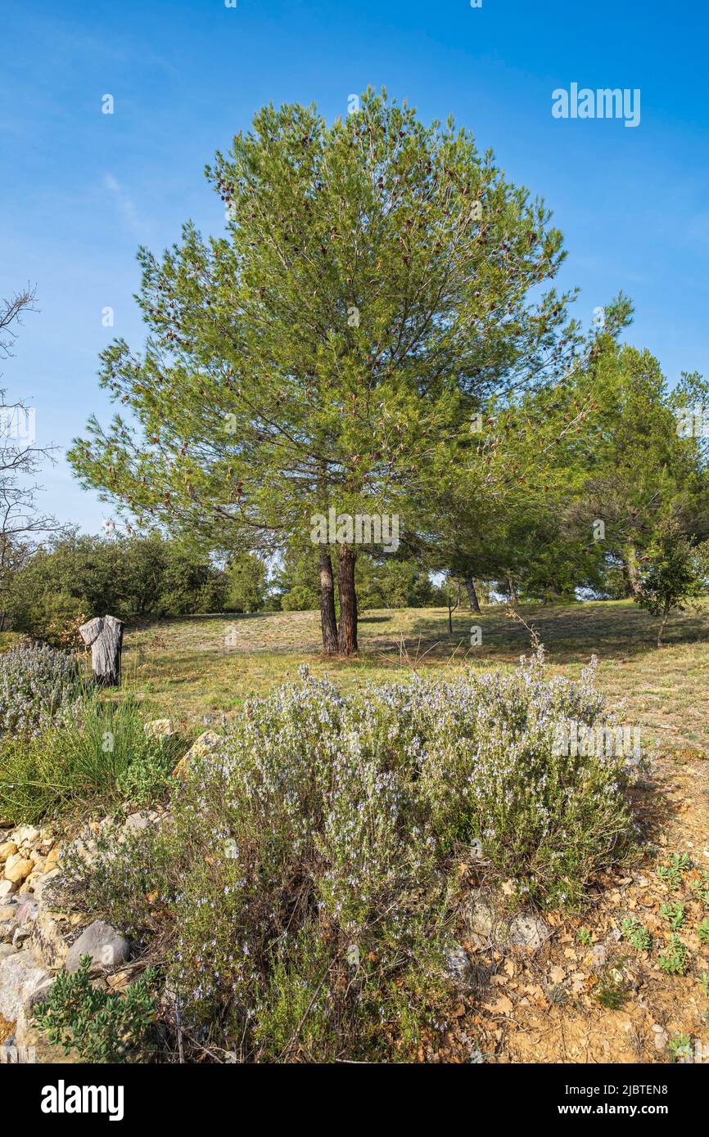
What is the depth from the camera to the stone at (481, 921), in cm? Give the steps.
Edges: (472, 898), (490, 945)
Physical span across the line of sight ~ 26.3 cm
Span in pixels = sqrt((490 - 472)**2 + (945 - 898)**2) = 50 px
Focal length ~ 560 px
Distance = focal length * physical span / span in pixels = 560 * 26.3 / 50 = 294.6 cm
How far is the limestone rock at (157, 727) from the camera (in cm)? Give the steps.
Edges: (144, 730), (174, 728)
Physical span across the line of sight ~ 28.1 cm
Span in pixels = sqrt((174 - 144)**2 + (730 - 728)**2) = 30 px
Distance = focal length * physical span / span in pixels = 560 * 28.1 / 30 = 524.5 cm
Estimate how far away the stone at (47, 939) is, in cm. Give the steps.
Edges: (36, 913), (62, 968)
Physical span across the line of sight ~ 32.3 cm
Span in pixels = sqrt((62 - 36)**2 + (968 - 913)**2) = 61 px
Distance = focal length * physical span / span in pixels = 560 * 32.3 / 61 = 296.5 cm
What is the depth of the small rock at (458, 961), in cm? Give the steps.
Edges: (455, 945), (460, 982)
Physical span across the line of sight ~ 17.9 cm
Span in pixels = sqrt((460 - 455)**2 + (982 - 945)**2) = 37 px
Distance = focal length * physical span / span in pixels = 560 * 17.9 / 37 = 270.9 cm
